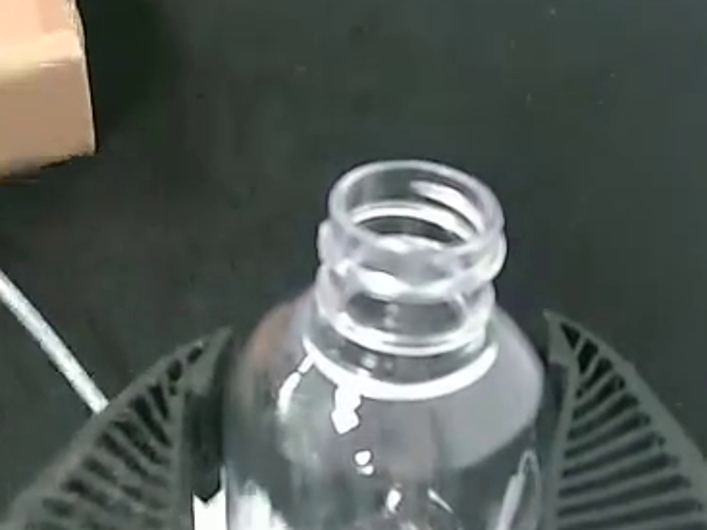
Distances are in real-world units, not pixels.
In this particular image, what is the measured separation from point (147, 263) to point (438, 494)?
148mm

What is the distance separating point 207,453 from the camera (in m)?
0.117

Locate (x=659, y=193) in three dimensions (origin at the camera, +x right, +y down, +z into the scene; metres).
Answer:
(0.098, -0.023, 0.279)

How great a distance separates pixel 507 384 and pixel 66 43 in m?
0.134

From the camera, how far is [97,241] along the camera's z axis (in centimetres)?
23.7

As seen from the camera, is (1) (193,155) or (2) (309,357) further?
(1) (193,155)

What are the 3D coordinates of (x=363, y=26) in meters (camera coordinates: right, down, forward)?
(0.003, -0.075, 0.274)

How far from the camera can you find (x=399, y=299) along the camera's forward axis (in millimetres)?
105

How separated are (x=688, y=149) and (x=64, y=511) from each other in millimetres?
245

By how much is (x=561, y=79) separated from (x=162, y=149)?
13.0 centimetres

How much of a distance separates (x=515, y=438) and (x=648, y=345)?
16.4 cm

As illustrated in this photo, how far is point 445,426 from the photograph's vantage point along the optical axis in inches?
4.24

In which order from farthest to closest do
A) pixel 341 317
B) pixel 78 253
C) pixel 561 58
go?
pixel 561 58
pixel 78 253
pixel 341 317

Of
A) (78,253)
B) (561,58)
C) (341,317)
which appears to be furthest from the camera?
(561,58)

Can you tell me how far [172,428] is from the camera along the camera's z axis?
0.110 meters

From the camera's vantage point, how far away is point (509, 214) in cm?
26.5

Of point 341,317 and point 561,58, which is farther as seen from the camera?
point 561,58

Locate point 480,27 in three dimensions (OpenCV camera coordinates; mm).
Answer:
(41, -77, 283)

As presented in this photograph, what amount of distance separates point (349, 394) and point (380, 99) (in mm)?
173

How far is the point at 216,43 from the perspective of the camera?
0.262 metres

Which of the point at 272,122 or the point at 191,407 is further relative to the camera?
the point at 272,122

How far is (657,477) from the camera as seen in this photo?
0.324 feet

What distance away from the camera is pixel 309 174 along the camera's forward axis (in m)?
0.255
